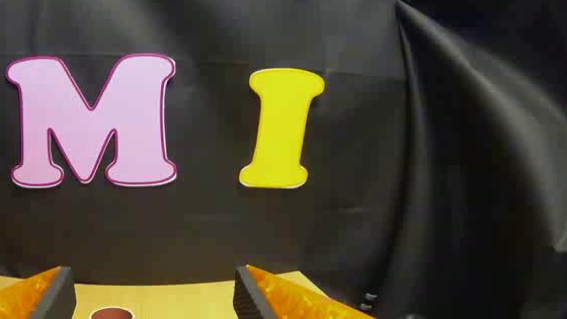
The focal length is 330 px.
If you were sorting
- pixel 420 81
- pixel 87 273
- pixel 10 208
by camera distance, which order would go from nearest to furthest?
1. pixel 10 208
2. pixel 87 273
3. pixel 420 81

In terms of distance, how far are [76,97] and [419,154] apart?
2.837ft

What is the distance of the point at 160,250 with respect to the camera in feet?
2.351

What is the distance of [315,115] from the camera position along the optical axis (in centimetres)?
77.1

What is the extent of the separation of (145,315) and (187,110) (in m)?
0.528

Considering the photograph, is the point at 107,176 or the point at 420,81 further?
the point at 420,81

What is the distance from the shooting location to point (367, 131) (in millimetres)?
842

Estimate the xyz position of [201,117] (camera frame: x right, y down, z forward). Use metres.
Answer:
(-0.173, -0.100, 0.672)

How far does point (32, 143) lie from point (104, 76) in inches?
8.78

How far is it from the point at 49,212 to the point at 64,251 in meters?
0.131

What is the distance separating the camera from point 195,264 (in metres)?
0.769

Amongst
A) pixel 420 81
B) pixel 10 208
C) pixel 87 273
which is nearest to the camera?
pixel 10 208

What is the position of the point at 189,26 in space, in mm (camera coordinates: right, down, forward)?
(-184, -322, 621)

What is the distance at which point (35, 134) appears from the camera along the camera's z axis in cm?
50.8

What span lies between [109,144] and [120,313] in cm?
39.2

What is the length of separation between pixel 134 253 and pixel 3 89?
0.528 m

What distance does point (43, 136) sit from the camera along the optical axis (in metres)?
0.517

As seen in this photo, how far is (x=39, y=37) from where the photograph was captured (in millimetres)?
477

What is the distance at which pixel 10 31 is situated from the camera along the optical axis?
17.35 inches

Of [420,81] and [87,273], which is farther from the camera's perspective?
[420,81]

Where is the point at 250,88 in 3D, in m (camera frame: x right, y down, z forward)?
(-0.068, -0.174, 0.696)

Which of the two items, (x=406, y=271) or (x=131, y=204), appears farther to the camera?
(x=406, y=271)

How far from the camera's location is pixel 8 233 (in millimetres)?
544
